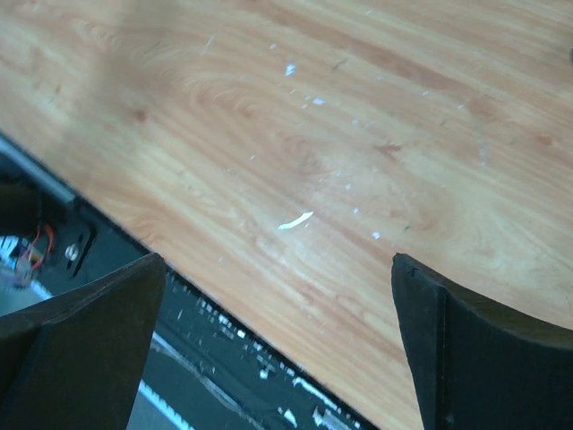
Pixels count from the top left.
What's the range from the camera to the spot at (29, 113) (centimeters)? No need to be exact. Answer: Approximately 48 centimeters.
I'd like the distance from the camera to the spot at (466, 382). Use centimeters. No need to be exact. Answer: 8 centimeters, roughly.
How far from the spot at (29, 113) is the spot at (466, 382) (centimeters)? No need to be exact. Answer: Close to 56 centimeters.
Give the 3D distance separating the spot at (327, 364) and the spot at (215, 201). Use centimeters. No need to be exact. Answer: roughly 18 centimeters
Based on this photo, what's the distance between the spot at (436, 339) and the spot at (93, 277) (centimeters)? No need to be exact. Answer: Somewhere around 42 centimeters.
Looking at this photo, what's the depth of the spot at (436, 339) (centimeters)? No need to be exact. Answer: Approximately 10 centimeters.
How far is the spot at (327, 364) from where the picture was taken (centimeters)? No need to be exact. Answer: Estimated at 34 centimeters.
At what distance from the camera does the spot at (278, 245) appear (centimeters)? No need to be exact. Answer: It's roughly 35 centimeters from the lens.
